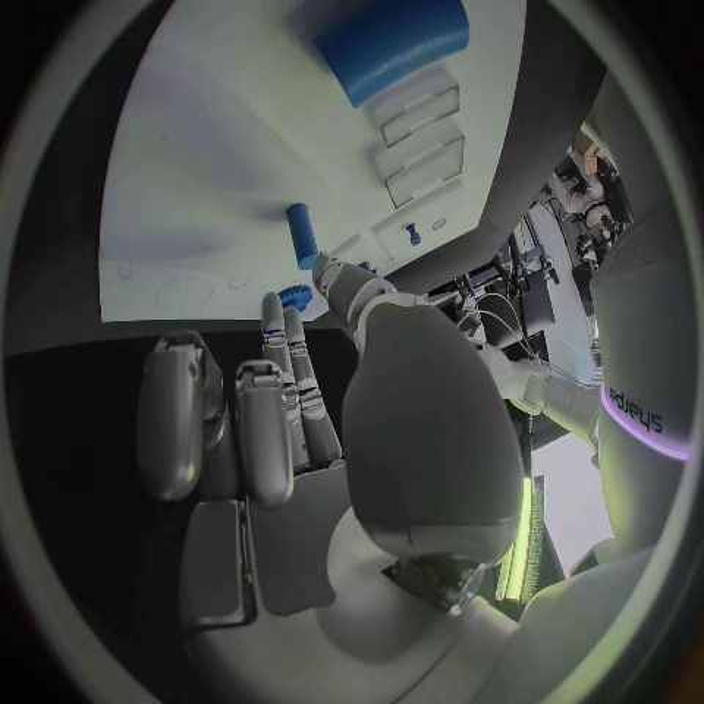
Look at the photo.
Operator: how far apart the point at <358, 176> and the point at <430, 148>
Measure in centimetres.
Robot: ~5.9 centimetres
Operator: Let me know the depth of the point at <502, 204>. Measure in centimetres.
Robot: The point at <502, 204> sits about 24.0 centimetres away.
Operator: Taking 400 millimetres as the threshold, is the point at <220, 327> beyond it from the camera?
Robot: No
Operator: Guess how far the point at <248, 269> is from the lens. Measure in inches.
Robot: The camera is 7.4 inches from the point at <248, 269>.
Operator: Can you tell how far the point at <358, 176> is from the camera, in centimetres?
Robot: 13.5 centimetres, roughly.
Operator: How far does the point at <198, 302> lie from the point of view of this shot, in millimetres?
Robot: I'd estimate 192 millimetres.
